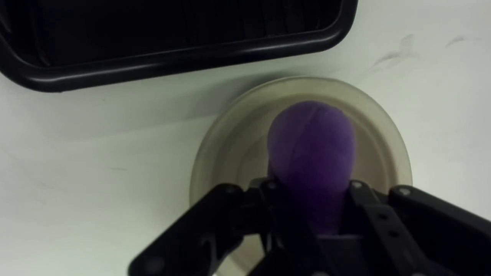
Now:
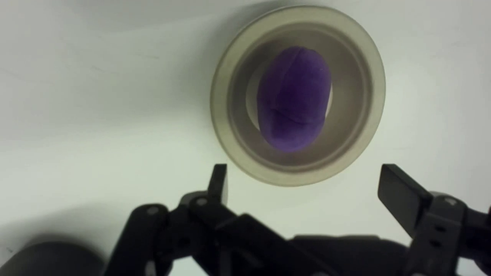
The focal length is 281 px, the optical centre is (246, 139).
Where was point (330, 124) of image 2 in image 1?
hidden
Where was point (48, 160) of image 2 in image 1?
out of view
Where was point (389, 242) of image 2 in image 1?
on the gripper
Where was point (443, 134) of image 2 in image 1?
hidden
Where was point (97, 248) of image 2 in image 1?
out of view
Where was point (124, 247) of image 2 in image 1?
on the gripper
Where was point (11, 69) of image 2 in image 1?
out of view
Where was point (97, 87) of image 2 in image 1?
[43, 210]
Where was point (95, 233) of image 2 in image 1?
out of view
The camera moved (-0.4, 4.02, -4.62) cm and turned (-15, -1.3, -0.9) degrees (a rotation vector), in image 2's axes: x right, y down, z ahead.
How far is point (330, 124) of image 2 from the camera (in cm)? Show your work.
Match in image 1: hidden, so can't triangulate
Depth ≈ 27.1 cm
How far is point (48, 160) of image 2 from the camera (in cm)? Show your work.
Match in image 1: out of view, so can't triangulate
Depth ≈ 26.1 cm
